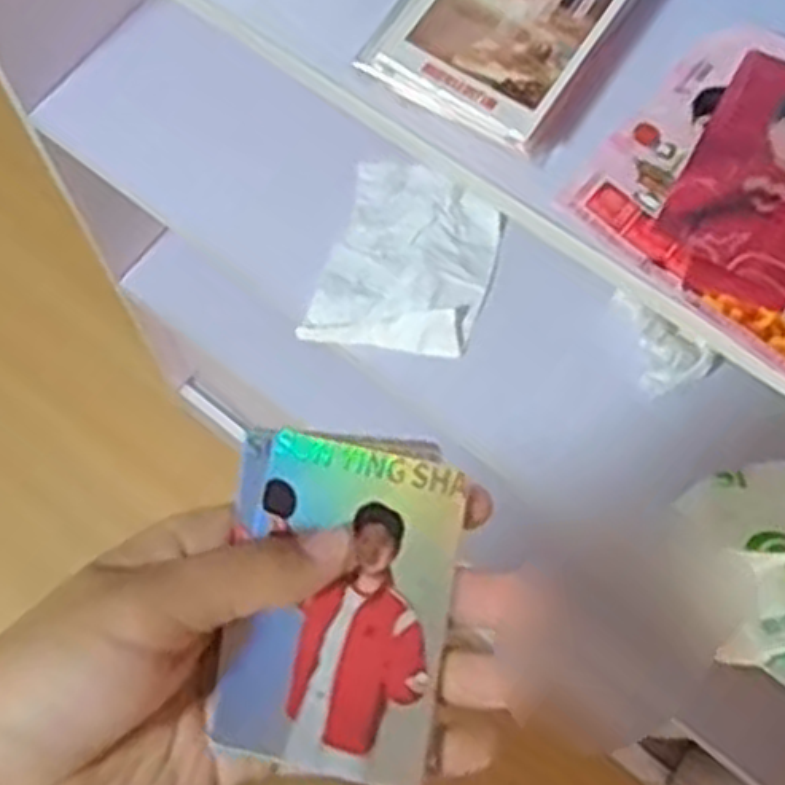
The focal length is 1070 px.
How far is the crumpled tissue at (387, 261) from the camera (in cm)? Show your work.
Edges: (419, 164), (349, 347)
Real span ≈ 13.5 cm
Span in pixels = √((419 - 349)² + (347 - 164)²) = 196 px
Distance = focal length × real span / span in pixels = 1070 × 13.5 / 196 = 73.7 cm
